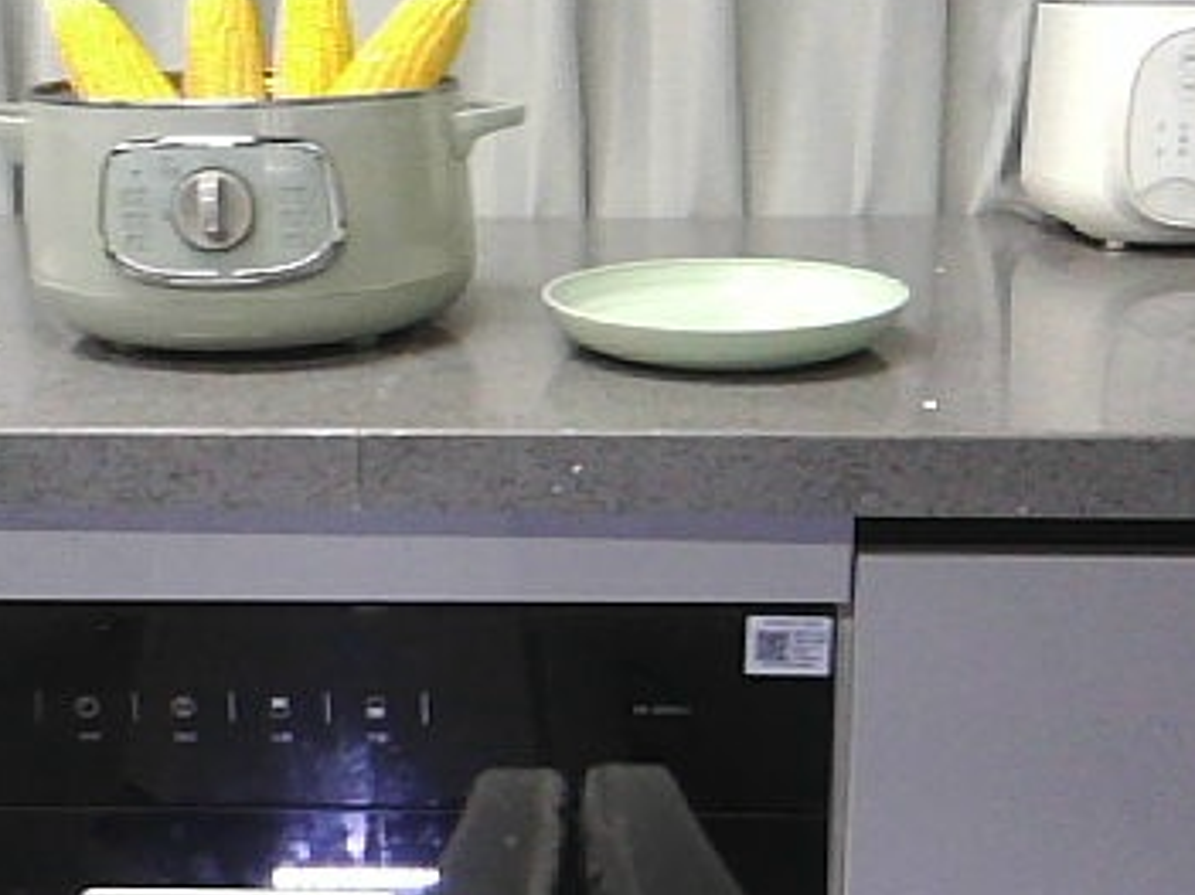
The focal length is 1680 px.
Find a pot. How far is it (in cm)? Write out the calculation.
Location: (212, 226)
Edge pixels: (25, 216), (471, 216)
Size in the image = 471 - 25 = 446 px
True size ≈ 23.7 cm
Distance = focal length · true size / size in the image = 1680 · 23.7 / 446 = 89.3 cm
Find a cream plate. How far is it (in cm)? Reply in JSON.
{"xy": [764, 294], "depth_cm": 97.7}
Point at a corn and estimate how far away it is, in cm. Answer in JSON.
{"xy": [417, 45], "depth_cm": 94.4}
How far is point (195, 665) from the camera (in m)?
0.822
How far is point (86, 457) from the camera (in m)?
0.775
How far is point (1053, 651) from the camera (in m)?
0.790
